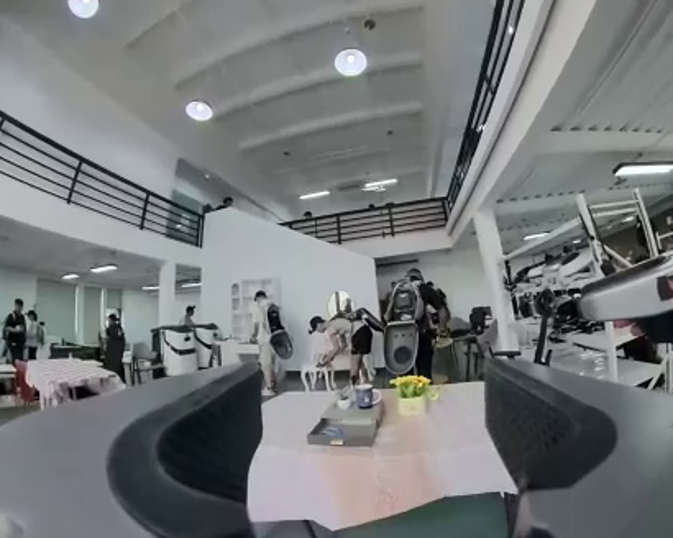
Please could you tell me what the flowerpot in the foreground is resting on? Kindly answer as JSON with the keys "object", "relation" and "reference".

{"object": "flowerpot", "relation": "on", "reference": "table"}

Compute the depth of the surface at column 360, row 346 in camera coordinates. Use feet. Digits only.

10.8

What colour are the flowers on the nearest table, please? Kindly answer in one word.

Yellow

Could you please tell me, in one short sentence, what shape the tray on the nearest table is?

The tray is rectangular.

